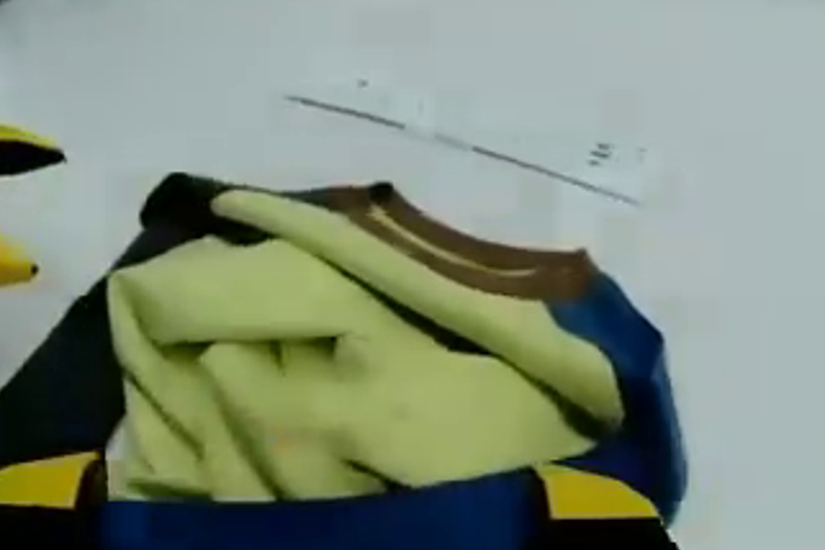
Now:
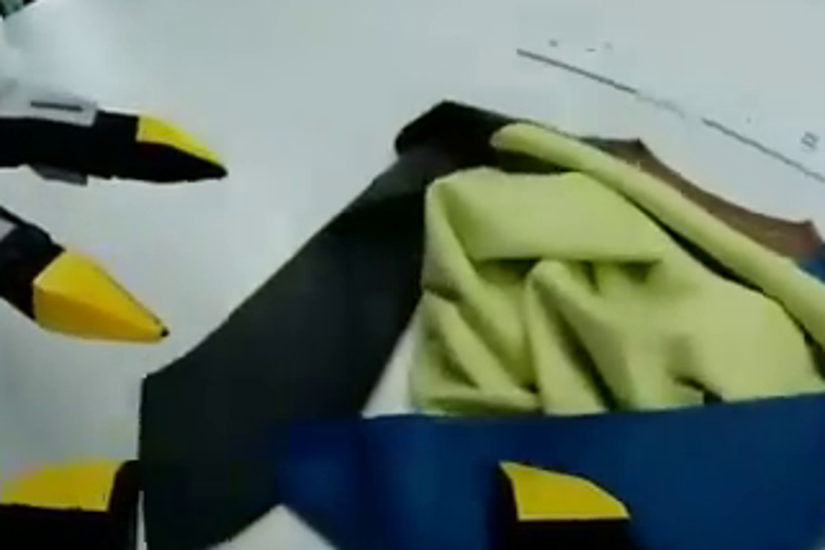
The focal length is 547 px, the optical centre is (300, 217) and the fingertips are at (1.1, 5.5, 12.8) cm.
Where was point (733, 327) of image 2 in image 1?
[433, 400]
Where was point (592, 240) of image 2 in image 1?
[267, 319]
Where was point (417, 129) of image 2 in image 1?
[155, 201]
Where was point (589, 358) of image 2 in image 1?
[253, 445]
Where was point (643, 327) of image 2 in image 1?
[311, 411]
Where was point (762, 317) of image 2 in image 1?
[472, 385]
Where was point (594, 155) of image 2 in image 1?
[306, 215]
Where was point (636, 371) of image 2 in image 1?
[290, 459]
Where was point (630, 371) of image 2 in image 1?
[284, 460]
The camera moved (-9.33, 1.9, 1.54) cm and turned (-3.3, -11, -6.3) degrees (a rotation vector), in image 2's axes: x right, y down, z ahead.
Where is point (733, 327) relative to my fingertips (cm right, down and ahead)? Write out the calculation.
In image 1: (433, 400)
Lens distortion: too large to triangulate
Depth by eye ~ 15.5 cm
Right of the camera ~ 16.3 cm
Down from the camera ~ 4.1 cm
Offset = (right, down, depth) - fingertips = (16.3, 4.1, 15.5) - (1.1, 5.5, 12.8) = (15.2, -1.4, 2.7) cm
Is that point where the fingertips would close? no
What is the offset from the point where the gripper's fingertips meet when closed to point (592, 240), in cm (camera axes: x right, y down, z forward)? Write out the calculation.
In image 1: (267, 319)
Lens distortion: too large to triangulate
Depth by eye ~ 20.0 cm
Right of the camera ~ 11.9 cm
Down from the camera ~ 0.9 cm
Offset = (right, down, depth) - fingertips = (11.9, 0.9, 20.0) - (1.1, 5.5, 12.8) = (10.8, -4.6, 7.2) cm
Is that point where the fingertips would close? no
